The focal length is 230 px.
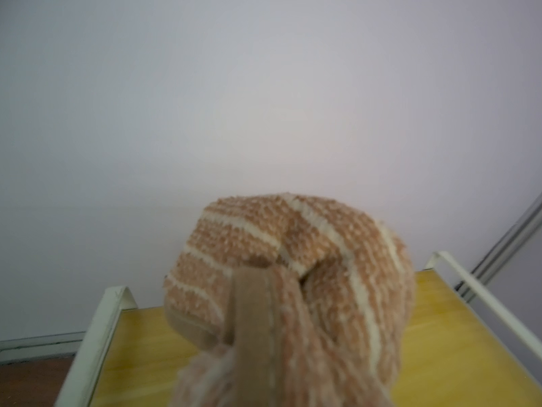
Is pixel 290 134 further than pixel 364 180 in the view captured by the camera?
No

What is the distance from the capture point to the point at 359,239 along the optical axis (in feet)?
0.227

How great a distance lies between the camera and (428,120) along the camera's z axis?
0.333 meters

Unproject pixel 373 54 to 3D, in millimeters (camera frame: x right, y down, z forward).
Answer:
(131, -177, 278)

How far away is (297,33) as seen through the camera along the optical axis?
0.261 meters

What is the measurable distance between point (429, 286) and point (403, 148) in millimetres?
227

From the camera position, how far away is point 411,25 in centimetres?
26.5

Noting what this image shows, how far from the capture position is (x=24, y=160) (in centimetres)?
30.6

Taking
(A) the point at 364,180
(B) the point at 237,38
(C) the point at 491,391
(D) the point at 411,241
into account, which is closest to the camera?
(C) the point at 491,391

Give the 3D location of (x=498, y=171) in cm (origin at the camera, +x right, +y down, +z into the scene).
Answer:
(44.3, -5.8, 40.4)

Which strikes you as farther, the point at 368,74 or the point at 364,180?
the point at 364,180

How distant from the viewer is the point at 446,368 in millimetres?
153

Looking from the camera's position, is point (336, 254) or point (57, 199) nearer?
point (336, 254)

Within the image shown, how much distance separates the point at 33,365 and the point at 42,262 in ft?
0.701

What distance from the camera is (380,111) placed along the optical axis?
0.319 metres

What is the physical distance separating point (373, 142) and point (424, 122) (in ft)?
0.276

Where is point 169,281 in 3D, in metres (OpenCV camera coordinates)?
(-0.042, 0.031, 0.099)

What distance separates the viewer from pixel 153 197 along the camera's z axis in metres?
0.358

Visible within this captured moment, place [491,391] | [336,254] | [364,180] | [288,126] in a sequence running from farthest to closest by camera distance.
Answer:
[364,180] → [288,126] → [491,391] → [336,254]

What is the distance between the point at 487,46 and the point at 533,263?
549 millimetres

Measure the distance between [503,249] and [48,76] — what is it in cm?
92.7

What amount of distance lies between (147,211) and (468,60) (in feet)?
1.658

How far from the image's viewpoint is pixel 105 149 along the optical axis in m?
0.312
